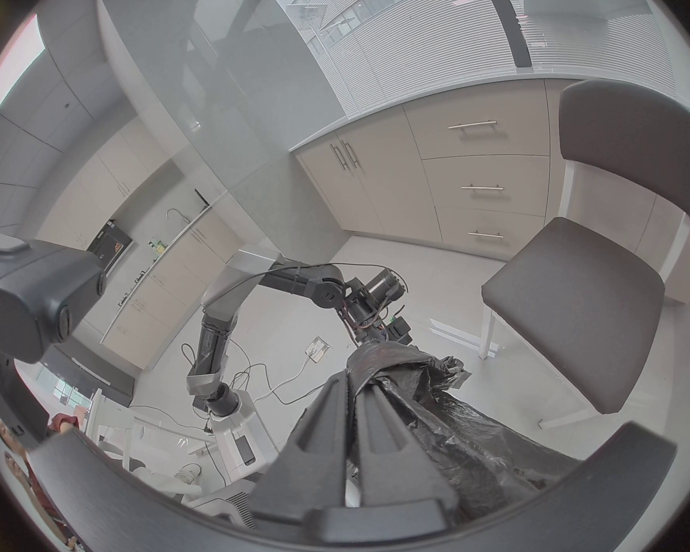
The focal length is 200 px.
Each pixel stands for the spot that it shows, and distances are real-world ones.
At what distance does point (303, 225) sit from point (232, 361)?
1.114 metres

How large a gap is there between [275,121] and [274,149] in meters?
0.178

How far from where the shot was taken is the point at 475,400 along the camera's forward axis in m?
0.565

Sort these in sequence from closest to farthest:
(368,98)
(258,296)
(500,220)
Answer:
(500,220) → (368,98) → (258,296)

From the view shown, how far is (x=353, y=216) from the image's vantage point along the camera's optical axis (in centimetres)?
128.4

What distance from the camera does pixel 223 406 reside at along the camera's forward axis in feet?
1.453

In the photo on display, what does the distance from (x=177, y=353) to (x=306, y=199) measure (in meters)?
2.252

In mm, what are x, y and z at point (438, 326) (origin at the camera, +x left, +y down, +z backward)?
(-406, 224, -821)

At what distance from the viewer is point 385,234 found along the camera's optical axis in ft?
4.319

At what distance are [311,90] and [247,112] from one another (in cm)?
49.5

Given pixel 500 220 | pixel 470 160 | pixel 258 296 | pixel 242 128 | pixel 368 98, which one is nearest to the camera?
pixel 470 160

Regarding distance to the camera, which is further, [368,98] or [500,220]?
[368,98]

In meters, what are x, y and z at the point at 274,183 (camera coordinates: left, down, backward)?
(0.422, -0.545, -1.098)

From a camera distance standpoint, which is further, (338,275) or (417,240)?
(417,240)

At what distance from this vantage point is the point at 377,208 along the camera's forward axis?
3.538ft

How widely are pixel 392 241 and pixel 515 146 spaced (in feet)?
3.140

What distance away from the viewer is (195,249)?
2083mm

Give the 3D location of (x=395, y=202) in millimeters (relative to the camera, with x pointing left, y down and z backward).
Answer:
(-251, -367, -952)

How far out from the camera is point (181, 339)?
197.6cm

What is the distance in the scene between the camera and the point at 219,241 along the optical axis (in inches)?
88.70

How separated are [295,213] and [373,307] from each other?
1.064 meters

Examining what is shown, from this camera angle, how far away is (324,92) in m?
1.093

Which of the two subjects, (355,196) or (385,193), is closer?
(385,193)
